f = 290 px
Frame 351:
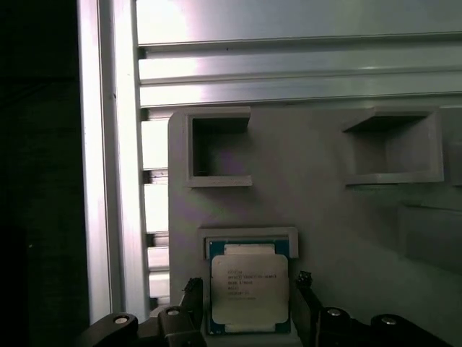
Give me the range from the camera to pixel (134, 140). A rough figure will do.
About 18 centimeters
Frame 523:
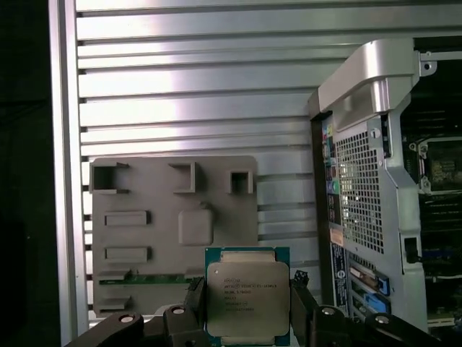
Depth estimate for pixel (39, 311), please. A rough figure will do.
About 118 centimeters
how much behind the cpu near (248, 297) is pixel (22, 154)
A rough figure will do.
About 106 centimeters
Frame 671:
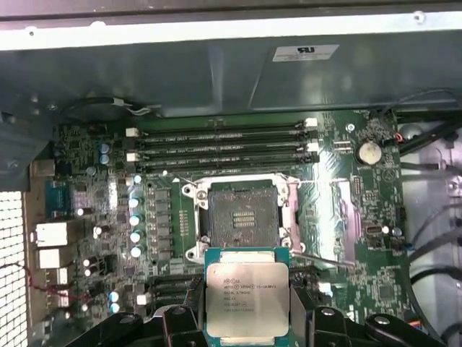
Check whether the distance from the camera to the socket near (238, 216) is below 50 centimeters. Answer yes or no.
Yes
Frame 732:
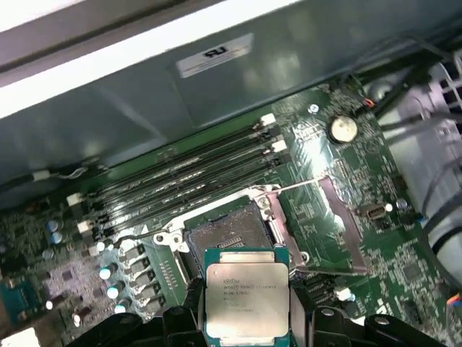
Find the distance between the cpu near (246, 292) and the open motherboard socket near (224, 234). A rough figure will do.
About 7 centimeters
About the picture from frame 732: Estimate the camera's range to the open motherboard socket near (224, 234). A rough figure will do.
About 21 centimeters
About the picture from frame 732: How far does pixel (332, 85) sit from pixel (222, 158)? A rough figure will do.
About 10 centimeters
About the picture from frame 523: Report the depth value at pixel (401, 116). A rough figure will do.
About 37 centimeters
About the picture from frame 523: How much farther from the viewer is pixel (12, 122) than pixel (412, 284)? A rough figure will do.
About 99 centimeters
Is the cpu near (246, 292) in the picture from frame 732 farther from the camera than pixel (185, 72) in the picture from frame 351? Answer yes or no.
No
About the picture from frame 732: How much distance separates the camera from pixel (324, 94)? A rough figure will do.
About 22 centimeters
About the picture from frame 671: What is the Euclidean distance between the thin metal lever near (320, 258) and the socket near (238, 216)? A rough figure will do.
About 8 centimeters
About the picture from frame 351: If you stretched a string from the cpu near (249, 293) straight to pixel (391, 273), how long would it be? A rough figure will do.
About 9 centimeters
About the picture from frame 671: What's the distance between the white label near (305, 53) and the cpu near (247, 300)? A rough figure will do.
About 13 centimeters
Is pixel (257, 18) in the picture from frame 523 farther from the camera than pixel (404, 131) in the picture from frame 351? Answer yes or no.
Yes
